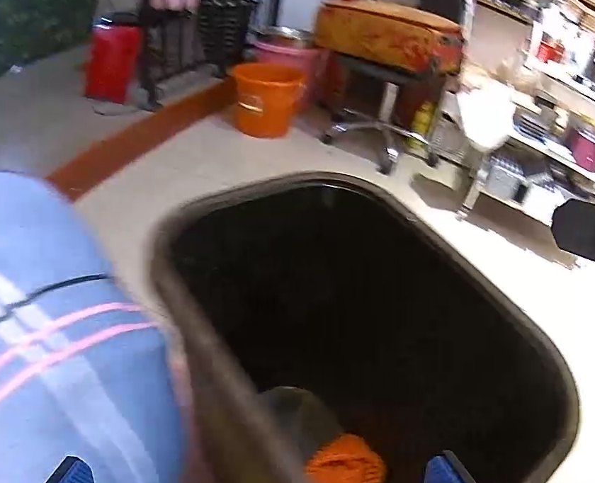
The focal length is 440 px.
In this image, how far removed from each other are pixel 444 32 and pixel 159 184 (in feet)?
3.732

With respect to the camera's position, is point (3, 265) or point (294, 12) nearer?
point (3, 265)

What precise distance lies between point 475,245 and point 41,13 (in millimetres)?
2637

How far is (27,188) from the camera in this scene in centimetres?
25.8

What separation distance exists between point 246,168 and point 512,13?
4.760ft

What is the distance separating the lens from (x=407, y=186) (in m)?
1.670

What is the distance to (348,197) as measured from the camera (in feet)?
1.260

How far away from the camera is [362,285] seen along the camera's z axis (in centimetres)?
40.0

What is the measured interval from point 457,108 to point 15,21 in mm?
2358

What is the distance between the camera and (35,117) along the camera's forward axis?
1518 mm

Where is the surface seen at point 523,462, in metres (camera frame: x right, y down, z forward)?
(0.150, 0.132, 0.226)

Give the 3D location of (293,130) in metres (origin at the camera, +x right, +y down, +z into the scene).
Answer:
(-0.011, -0.498, 1.905)

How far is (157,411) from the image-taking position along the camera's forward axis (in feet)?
0.658

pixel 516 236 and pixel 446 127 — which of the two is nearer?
pixel 516 236

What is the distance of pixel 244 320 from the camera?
436mm

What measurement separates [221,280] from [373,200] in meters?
0.152

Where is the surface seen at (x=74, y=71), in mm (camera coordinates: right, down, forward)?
(-1137, -977, 1996)

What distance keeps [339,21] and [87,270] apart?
1.569 meters

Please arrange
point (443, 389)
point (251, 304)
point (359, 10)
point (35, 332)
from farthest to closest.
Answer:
1. point (359, 10)
2. point (251, 304)
3. point (443, 389)
4. point (35, 332)

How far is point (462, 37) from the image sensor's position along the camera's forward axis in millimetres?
1513

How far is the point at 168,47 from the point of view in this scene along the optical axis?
5.624 ft

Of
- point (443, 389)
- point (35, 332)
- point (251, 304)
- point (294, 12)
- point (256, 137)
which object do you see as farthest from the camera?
point (294, 12)

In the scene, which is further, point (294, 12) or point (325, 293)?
point (294, 12)
